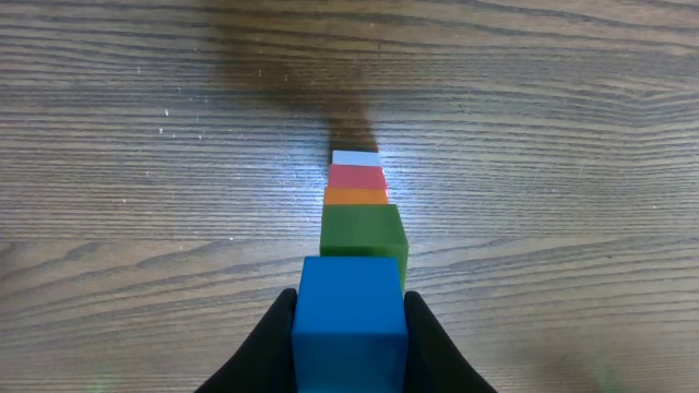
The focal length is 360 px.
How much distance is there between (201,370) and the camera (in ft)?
0.89

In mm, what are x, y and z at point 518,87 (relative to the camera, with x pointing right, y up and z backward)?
(89, 59, -185)

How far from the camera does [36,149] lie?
0.19m

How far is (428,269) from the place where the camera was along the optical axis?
0.23m

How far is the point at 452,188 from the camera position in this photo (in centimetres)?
20.9

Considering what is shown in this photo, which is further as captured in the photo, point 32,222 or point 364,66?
point 32,222

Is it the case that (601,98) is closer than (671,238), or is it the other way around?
(601,98)

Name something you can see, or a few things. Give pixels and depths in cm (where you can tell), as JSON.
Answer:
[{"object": "wooden table", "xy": [130, 130], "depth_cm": 19.0}, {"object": "blue cube", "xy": [350, 321], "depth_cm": 8.0}, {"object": "orange cube", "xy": [357, 197], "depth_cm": 13.9}, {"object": "white cube", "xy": [355, 158]}, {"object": "green cube", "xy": [364, 231], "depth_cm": 11.5}]

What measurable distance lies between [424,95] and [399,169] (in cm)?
4.2

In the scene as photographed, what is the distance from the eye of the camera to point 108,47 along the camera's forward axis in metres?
0.17

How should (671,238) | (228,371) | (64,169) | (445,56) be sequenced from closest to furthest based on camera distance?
(228,371)
(445,56)
(64,169)
(671,238)

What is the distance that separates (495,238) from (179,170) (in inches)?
7.62

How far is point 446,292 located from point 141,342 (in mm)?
220

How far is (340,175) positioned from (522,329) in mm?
197

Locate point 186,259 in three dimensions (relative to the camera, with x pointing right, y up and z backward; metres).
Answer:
(-0.103, -0.038, -0.226)

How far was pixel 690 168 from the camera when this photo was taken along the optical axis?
20.8 centimetres

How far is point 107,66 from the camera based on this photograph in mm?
176

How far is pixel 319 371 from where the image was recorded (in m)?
0.07
